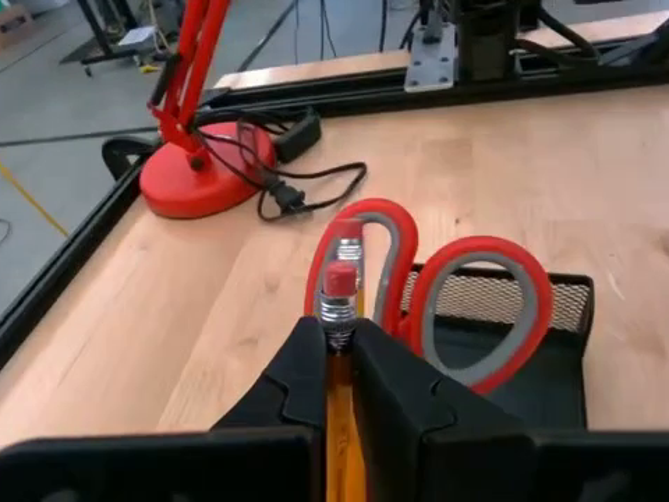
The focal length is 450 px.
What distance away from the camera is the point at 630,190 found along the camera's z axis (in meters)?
0.346

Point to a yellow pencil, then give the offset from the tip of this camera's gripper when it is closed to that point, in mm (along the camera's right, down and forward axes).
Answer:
[337, 300], offset (0, -9, -9)

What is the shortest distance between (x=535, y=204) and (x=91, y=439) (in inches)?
14.39

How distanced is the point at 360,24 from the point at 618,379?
3311mm

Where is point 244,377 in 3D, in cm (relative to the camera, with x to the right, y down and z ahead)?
(-5.8, 8.1, 28.5)

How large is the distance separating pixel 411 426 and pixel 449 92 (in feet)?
1.529

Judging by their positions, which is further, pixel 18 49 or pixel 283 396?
pixel 18 49

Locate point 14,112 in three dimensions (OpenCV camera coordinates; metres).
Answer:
(-2.606, -1.133, 3.444)

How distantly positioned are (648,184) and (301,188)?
0.889 feet

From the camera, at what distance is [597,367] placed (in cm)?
25.2

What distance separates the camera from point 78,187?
7.599 feet

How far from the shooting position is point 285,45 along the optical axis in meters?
3.239

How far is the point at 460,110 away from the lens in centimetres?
47.6

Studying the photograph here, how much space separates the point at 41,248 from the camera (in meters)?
1.954

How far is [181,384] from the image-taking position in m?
0.288

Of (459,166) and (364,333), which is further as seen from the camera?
(459,166)

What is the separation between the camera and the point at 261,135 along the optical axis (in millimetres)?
471

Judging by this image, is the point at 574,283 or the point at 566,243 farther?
the point at 566,243
